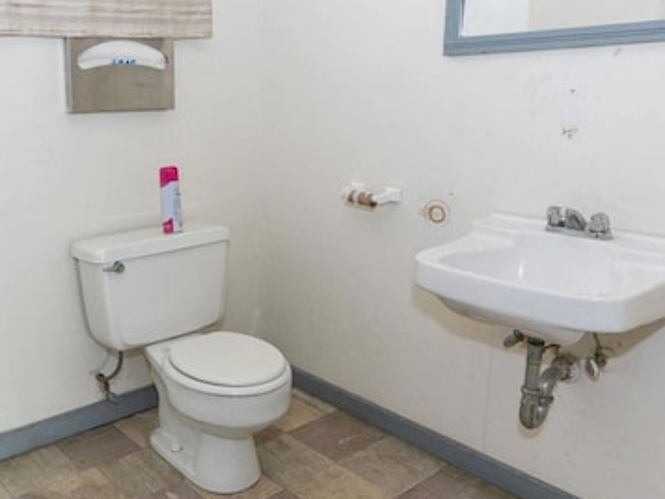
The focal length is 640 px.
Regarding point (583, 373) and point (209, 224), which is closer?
point (583, 373)

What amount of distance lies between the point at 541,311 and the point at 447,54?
2.74 ft

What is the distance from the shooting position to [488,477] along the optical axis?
204cm

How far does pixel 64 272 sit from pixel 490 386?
4.41ft

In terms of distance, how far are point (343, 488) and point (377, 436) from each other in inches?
12.7

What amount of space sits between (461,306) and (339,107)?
924mm

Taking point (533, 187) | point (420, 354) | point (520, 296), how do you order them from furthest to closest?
point (420, 354), point (533, 187), point (520, 296)

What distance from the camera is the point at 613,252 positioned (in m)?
1.60

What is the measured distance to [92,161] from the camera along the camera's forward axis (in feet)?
6.41

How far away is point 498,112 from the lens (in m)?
1.80

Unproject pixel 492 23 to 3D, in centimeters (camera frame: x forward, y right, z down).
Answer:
(178, 42, -61)

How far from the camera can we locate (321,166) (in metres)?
2.27

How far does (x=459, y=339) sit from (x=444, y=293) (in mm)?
562

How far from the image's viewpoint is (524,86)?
1.74 meters

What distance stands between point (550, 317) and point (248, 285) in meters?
1.42

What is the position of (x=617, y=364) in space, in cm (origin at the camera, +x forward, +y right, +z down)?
(173, 69, 28)

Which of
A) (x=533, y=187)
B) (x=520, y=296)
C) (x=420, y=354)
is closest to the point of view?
(x=520, y=296)

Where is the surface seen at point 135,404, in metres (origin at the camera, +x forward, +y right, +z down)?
(2.27, -0.72, 0.56)

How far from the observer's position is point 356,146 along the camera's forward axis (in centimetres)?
214

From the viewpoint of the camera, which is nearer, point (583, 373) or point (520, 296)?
point (520, 296)

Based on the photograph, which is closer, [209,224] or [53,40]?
[53,40]

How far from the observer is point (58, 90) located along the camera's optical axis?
1.83 meters

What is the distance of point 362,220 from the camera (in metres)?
2.18
